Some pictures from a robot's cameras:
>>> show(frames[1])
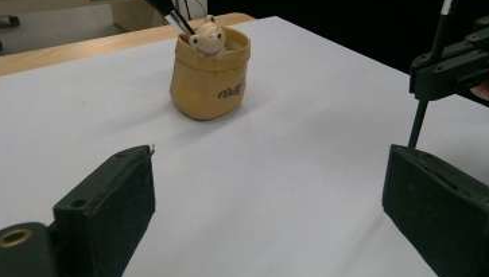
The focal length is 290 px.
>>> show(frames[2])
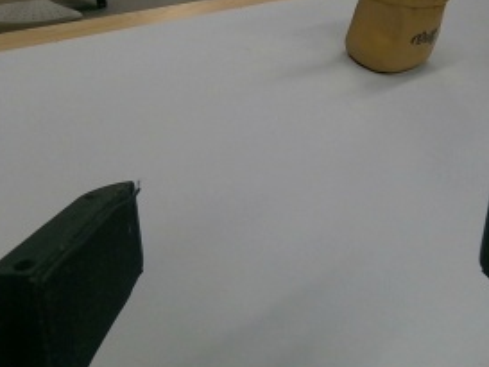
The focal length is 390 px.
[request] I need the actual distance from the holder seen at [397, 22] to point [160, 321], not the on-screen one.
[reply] Around 289 mm.
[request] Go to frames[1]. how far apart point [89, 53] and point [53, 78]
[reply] Around 114 mm.
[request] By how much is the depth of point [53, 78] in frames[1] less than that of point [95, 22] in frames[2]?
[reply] 113 mm.
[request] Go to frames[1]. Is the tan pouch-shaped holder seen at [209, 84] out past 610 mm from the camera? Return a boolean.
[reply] False
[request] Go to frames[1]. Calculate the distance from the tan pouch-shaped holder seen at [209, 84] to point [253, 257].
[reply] Around 167 mm.
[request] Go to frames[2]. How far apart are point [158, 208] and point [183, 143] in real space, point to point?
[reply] Around 60 mm.
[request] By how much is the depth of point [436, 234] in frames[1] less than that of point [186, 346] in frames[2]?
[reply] 94 mm.
